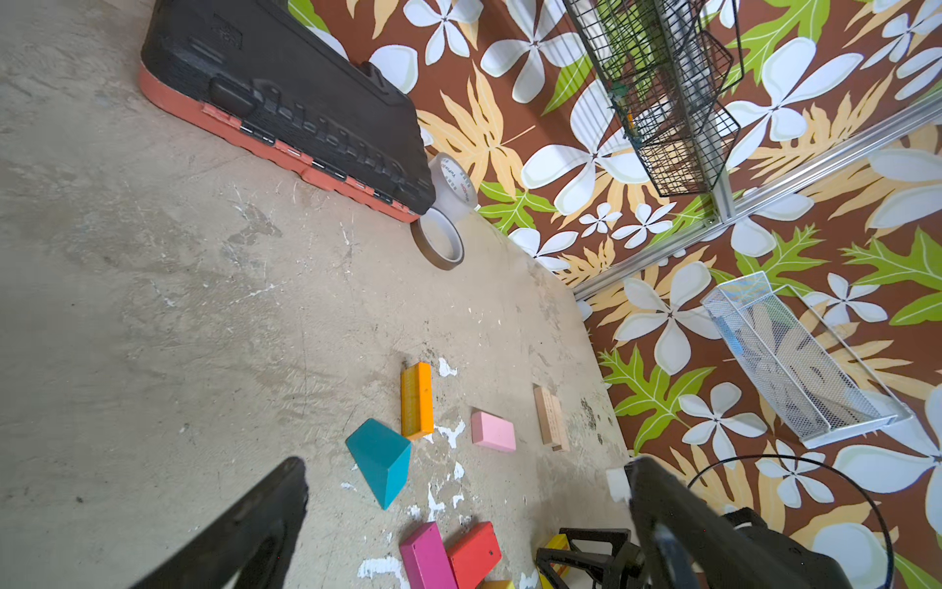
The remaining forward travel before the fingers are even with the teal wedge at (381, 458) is 105 mm.
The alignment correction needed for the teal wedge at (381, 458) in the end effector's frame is 62 mm left and 125 mm down.
